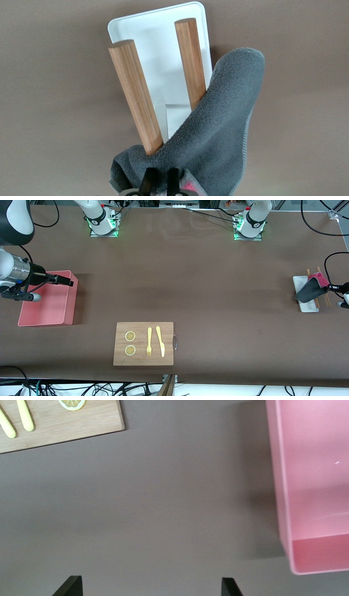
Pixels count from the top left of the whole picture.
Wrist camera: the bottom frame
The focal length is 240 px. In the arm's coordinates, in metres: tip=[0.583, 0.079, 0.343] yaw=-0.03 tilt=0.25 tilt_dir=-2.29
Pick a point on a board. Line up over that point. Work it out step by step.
Board: at (95, 412)
Going straight down, the gripper lands at: (188, 475)
Offset right in the picture ≈ -0.183 m
Offset up in the picture ≈ 0.124 m
Picture right, in the arm's axes = (cos(yaw), sin(yaw)) = (cos(-0.03), sin(-0.03)) = (1.000, -0.030)
Picture up, in the arm's axes = (-sin(yaw), cos(yaw)) = (0.030, 1.000)
Move = offset right × picture right + offset up × picture up = -0.183 × (1.000, -0.030) + 0.124 × (0.030, 1.000) = (-0.179, 0.129) m
New position = tip + move = (0.583, 0.079) + (-0.179, 0.129) = (0.404, 0.208) m
Length of the move = √((-0.179)² + 0.129²) = 0.221 m
Lined up already (within 0.02 m)? 0.221 ≥ 0.02, so no
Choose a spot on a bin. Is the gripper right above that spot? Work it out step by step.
Bin: at (315, 471)
Going straight down, the gripper lands at: (188, 475)
Offset right in the picture ≈ 0.243 m
Offset up in the picture ≈ 0.013 m
Picture right, in the arm's axes = (cos(yaw), sin(yaw)) = (cos(-0.03), sin(-0.03)) = (1.000, -0.030)
Picture up, in the arm's axes = (-sin(yaw), cos(yaw)) = (0.030, 1.000)
Move = offset right × picture right + offset up × picture up = 0.243 × (1.000, -0.030) + 0.013 × (0.030, 1.000) = (0.243, 0.006) m
New position = tip + move = (0.583, 0.079) + (0.243, 0.006) = (0.826, 0.085) m
Length of the move = √(0.243² + 0.006²) = 0.243 m
Lined up (within 0.02 m)? 0.243 ≥ 0.02, so no
